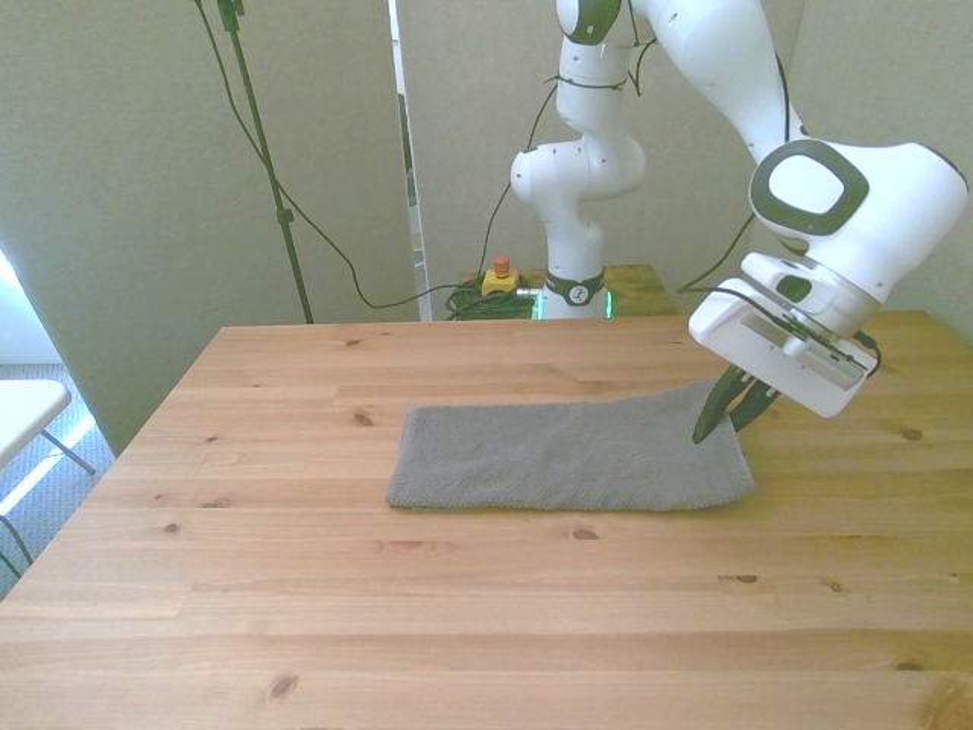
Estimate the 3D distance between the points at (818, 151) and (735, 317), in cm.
17.3
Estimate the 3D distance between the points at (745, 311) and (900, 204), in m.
0.156
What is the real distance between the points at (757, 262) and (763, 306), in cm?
4.4
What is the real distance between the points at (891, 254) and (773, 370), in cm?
14.9
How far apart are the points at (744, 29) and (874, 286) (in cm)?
31.2
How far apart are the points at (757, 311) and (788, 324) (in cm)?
3.6
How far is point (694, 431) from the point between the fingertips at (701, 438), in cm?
1.7
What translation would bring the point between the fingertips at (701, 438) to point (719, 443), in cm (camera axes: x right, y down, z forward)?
1.7, 0.4, -1.0
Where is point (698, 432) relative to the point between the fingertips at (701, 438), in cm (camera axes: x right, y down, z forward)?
-1.0, -0.9, -1.7
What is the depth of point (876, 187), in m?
0.543
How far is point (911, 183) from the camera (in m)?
0.526
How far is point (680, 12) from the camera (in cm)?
65.0
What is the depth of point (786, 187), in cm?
57.7
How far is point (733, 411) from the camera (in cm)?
66.0
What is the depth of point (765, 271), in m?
0.564
